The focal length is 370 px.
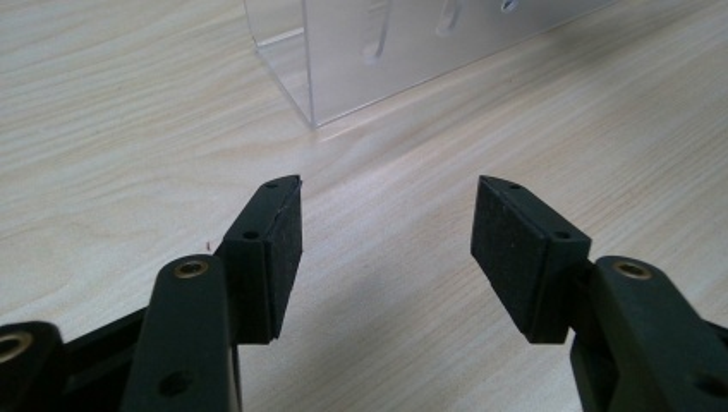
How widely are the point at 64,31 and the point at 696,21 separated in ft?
1.212

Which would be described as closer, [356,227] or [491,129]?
[356,227]

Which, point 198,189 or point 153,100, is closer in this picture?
point 198,189

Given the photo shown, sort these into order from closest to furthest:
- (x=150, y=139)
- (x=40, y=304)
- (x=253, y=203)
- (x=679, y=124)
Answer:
1. (x=253, y=203)
2. (x=40, y=304)
3. (x=150, y=139)
4. (x=679, y=124)

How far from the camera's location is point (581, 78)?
20.1 centimetres

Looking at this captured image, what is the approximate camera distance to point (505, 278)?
92 mm

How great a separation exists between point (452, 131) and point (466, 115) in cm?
1.3

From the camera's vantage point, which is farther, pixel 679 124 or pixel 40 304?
pixel 679 124

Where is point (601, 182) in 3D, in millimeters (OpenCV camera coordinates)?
(107, -11, 167)

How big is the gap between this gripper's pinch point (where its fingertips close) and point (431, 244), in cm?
4.0

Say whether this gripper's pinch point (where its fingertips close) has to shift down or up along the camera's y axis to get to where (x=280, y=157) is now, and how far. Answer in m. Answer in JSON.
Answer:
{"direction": "up", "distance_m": 0.023}

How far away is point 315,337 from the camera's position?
12.6cm

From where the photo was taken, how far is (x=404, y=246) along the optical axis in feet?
0.476

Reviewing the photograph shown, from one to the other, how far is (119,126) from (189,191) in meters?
0.051

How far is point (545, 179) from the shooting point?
166mm

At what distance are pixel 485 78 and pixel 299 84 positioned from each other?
9.7 centimetres

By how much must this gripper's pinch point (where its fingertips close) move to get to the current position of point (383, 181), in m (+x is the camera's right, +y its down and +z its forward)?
(-0.002, -0.013, 0.048)

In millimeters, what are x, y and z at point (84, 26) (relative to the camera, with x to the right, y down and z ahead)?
(-149, -96, 197)

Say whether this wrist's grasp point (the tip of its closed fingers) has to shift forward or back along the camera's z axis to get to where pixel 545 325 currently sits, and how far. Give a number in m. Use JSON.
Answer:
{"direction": "back", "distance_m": 0.030}

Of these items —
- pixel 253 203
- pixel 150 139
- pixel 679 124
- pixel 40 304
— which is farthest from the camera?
pixel 679 124

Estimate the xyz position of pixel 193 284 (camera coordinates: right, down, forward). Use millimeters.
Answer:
(-31, 14, 68)

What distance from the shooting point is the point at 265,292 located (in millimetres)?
78

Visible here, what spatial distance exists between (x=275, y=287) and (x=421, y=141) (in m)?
0.113

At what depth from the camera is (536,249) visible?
7.8cm

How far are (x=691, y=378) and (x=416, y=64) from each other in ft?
0.510

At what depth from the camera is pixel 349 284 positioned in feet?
0.447

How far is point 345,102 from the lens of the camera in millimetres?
169
